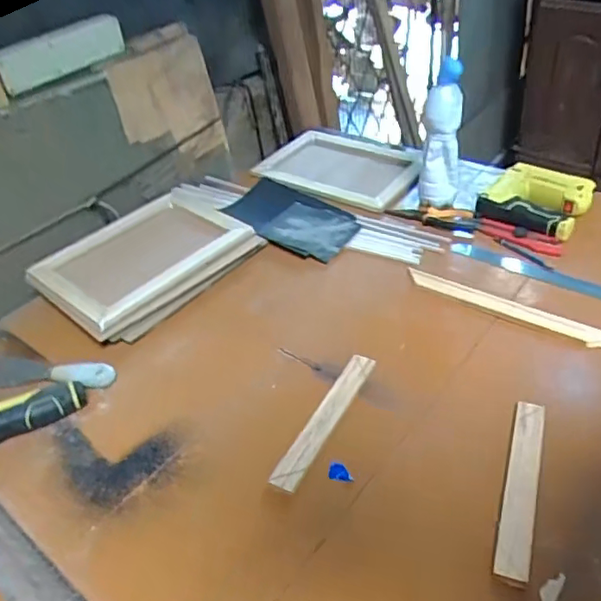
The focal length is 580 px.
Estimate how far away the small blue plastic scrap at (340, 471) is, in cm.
62.5
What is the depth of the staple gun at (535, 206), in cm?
93.6
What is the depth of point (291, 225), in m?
0.958
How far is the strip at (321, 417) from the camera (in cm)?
67.1
